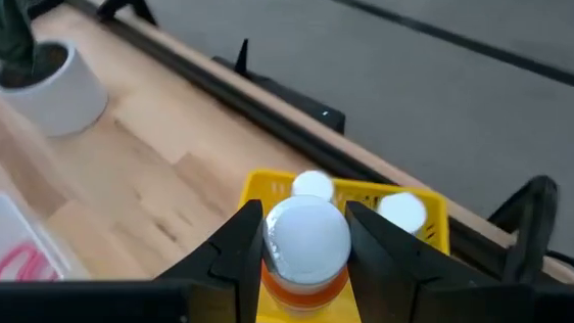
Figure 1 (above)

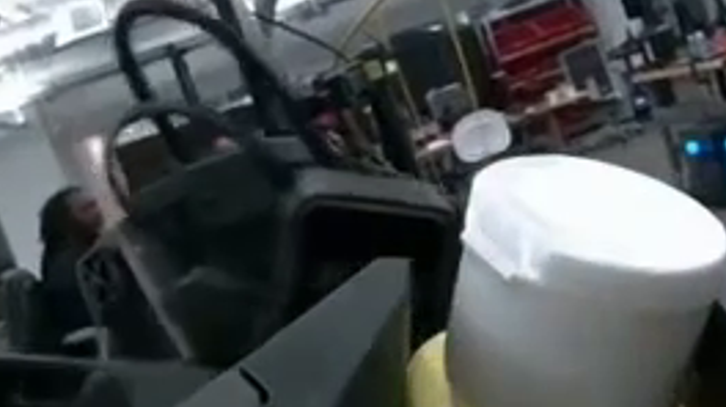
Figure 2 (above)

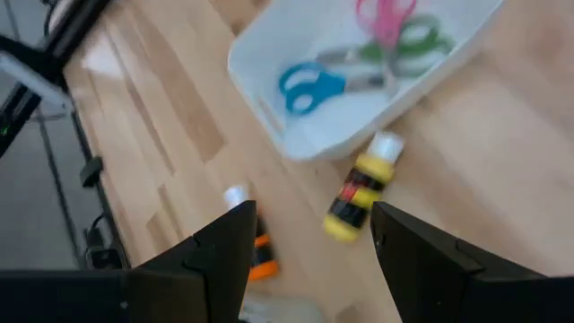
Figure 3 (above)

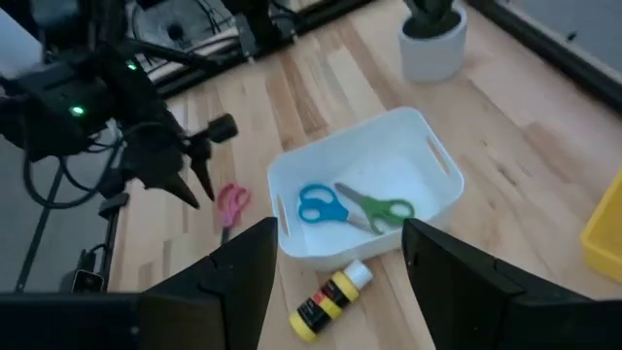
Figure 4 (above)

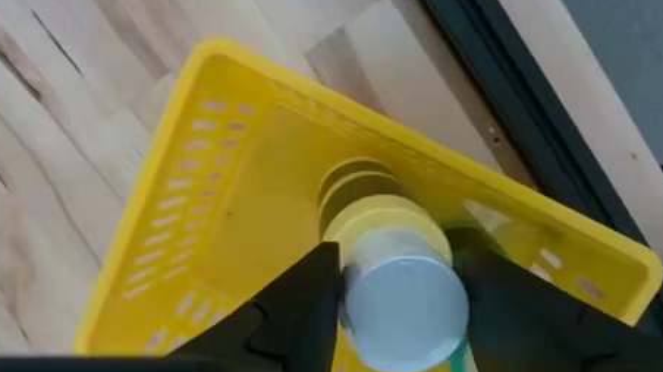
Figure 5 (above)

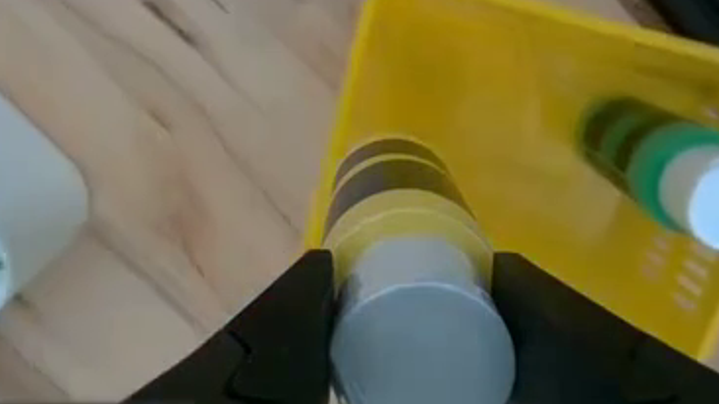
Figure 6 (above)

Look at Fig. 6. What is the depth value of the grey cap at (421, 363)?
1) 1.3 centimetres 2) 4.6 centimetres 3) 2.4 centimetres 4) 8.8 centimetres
4) 8.8 centimetres
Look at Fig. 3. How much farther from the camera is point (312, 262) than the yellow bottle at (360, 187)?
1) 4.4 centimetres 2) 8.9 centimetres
1) 4.4 centimetres
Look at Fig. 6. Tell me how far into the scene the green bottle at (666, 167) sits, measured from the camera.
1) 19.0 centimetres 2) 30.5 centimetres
1) 19.0 centimetres
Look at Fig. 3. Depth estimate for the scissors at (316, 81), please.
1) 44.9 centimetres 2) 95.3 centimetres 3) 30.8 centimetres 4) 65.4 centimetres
3) 30.8 centimetres
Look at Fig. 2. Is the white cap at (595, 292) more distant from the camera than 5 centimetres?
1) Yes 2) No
1) Yes
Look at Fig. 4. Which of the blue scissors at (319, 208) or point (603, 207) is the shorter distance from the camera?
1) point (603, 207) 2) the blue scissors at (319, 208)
1) point (603, 207)
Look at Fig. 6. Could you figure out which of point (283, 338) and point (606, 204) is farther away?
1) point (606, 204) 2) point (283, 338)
1) point (606, 204)
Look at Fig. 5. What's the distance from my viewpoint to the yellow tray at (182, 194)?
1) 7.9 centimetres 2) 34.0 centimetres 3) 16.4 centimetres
3) 16.4 centimetres
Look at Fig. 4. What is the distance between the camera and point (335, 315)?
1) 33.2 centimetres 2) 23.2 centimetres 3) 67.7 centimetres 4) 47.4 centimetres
1) 33.2 centimetres
